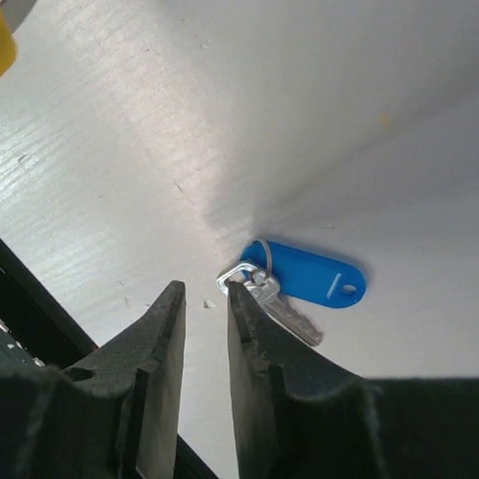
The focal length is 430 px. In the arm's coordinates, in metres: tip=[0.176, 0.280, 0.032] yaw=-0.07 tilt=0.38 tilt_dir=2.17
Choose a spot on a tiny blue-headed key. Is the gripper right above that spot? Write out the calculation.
Tiny blue-headed key: pixel (319, 279)
Going straight down, the gripper lands at: (219, 249)
Gap right in the image ≈ 0.039 m
Gap up in the image ≈ -0.005 m
Image right, in the arm's axes = (cos(yaw), sin(yaw)) = (cos(-0.07), sin(-0.07)) = (0.998, -0.070)
Image up, in the arm's axes = (-sin(yaw), cos(yaw)) = (0.070, 0.998)
Move = gap right × image right + gap up × image up = 0.039 × (0.998, -0.070) + (-0.005) × (0.070, 0.998) = (0.039, -0.008) m
Goal = tip + move = (0.176, 0.280) + (0.039, -0.008) = (0.215, 0.272) m
Length of the move = √(0.039² + (-0.008)²) = 0.040 m
Lined up (within 0.02 m)? 0.040 ≥ 0.02, so no
